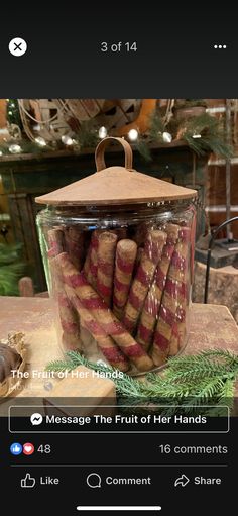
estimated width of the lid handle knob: 0.053 m
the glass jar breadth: 0.192 m
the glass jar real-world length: 0.314 m
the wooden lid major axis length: 0.197 m
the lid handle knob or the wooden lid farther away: the lid handle knob
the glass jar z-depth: 0.497 m
